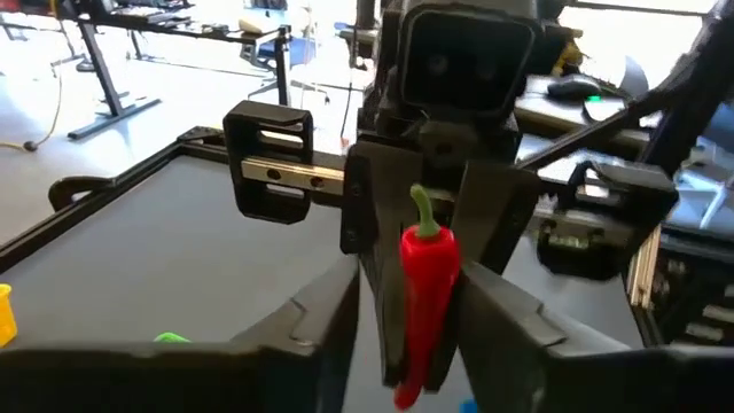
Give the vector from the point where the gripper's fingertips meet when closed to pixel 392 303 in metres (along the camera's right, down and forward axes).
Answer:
(-0.003, 0.010, 0.007)

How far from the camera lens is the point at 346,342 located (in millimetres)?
86

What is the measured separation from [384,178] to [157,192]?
0.55 meters

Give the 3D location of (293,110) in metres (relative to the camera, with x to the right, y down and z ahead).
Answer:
(-0.033, -0.042, 0.157)

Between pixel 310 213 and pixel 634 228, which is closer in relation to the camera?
pixel 634 228

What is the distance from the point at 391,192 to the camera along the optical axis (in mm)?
139

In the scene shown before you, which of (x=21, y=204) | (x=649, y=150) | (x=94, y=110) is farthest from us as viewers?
(x=94, y=110)

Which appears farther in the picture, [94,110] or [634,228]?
[94,110]

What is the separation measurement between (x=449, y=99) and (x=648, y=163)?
451 millimetres

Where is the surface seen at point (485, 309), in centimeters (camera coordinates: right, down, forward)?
(2.4, 2.1, 7.8)

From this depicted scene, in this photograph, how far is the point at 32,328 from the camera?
374mm

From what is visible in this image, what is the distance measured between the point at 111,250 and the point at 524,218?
0.51 m

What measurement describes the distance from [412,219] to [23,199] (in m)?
2.51

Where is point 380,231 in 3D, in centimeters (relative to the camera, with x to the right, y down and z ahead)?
(0.3, 0.7, 13.1)

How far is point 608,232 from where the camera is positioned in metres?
0.16

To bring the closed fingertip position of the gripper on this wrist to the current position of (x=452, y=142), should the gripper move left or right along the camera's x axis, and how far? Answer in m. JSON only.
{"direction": "right", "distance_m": 0.024}

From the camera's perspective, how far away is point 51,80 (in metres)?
3.21

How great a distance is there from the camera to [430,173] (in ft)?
0.52

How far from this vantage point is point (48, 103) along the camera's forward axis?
9.273 feet

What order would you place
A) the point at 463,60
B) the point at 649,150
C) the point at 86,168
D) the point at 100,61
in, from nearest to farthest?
1. the point at 463,60
2. the point at 649,150
3. the point at 86,168
4. the point at 100,61

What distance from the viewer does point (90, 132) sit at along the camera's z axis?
8.223 feet

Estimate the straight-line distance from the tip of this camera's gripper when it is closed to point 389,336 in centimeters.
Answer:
2.0

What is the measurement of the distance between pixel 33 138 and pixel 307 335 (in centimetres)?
323.2

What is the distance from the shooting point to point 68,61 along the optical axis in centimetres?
328.4

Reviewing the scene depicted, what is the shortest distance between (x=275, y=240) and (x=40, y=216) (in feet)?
6.40

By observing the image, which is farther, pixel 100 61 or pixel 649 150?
pixel 100 61

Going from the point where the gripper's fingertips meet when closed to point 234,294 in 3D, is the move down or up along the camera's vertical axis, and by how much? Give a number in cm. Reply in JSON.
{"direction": "down", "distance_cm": 7.7}
